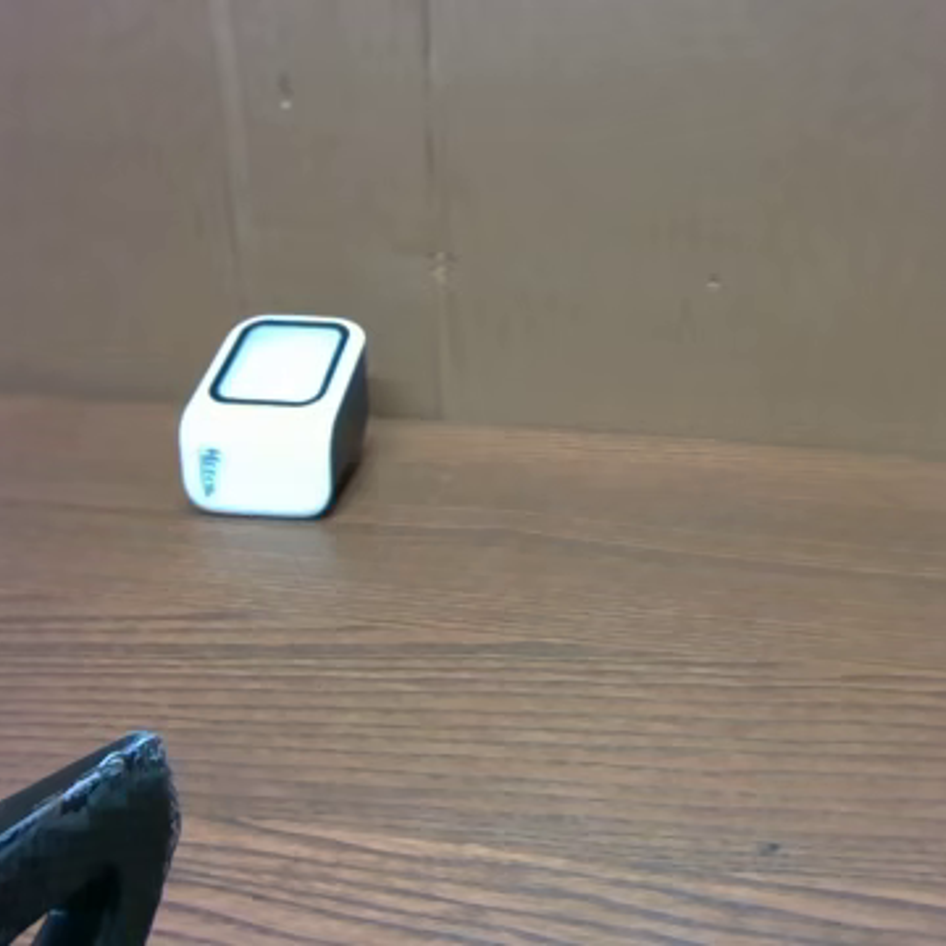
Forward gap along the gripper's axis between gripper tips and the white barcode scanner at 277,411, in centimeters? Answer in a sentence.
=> Counting only the direction the gripper points, the white barcode scanner at 277,411 is ahead of the jaw tips by 39.3 centimeters.
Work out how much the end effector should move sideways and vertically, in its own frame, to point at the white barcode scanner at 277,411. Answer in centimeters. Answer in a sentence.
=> The sideways and vertical offset from the gripper's axis to the white barcode scanner at 277,411 is 18.0 centimeters to the left and 10.4 centimeters down.
